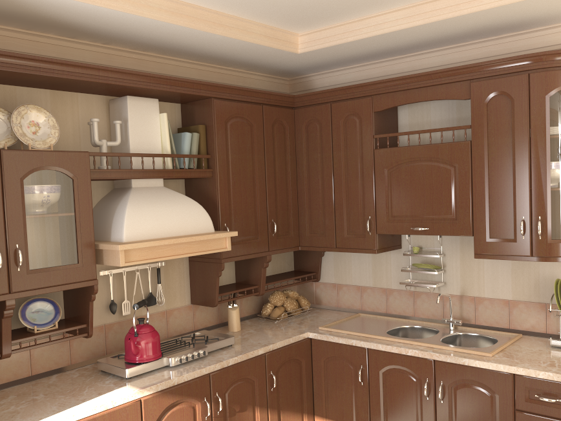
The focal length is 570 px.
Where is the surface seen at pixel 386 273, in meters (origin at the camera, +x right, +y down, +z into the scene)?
(0.70, 0.41, 3.76)

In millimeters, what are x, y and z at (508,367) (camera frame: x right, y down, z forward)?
(1069, 737, 2648)

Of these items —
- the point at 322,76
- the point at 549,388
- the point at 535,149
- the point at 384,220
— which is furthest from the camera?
the point at 322,76

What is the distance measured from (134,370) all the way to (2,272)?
76 cm

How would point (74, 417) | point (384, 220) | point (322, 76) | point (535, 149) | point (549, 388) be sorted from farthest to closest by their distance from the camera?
point (322, 76)
point (384, 220)
point (535, 149)
point (549, 388)
point (74, 417)

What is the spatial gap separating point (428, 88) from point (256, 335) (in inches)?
68.4

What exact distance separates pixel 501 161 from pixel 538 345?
3.22ft

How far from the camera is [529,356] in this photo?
2.77 m

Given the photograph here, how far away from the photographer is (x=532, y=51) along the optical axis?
3.07 meters

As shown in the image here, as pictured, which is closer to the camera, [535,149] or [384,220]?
[535,149]

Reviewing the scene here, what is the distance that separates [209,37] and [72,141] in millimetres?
882

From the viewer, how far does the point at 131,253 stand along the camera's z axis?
274 cm

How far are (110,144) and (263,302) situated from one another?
5.36 ft

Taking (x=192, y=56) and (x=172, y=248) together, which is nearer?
(x=172, y=248)

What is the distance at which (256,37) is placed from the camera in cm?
313

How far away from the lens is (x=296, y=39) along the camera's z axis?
3375 millimetres

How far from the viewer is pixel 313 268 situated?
4.14 metres

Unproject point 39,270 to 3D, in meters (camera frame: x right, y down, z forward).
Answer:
(-1.05, 0.26, 2.52)

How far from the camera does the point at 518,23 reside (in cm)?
292

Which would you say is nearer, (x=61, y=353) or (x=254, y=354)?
(x=61, y=353)

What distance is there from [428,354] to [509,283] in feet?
2.29

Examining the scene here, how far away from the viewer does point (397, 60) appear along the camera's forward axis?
3592mm

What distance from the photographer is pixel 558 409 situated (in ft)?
8.25
